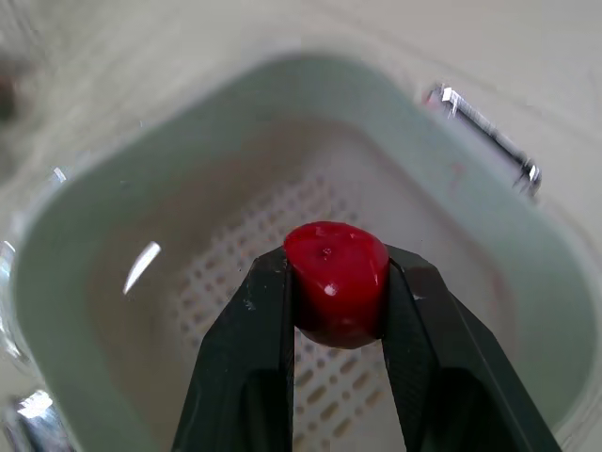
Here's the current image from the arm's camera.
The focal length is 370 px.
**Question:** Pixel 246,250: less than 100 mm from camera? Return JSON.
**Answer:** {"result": false}

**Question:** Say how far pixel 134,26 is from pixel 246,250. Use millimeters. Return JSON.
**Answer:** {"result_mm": 173}

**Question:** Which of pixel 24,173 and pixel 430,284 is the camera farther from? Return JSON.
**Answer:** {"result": "pixel 24,173"}

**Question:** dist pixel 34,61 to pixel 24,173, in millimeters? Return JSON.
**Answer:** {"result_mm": 80}

